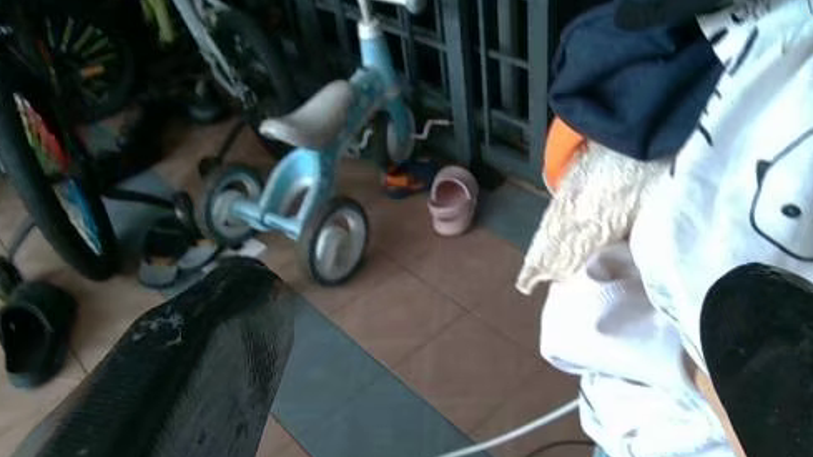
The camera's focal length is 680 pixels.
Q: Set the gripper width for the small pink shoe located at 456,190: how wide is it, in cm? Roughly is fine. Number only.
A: 10
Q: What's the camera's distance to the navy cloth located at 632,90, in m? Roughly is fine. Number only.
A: 0.30
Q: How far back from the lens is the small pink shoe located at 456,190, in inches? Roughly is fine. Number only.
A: 56
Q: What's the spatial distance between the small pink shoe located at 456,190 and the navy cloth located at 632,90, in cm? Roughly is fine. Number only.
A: 112
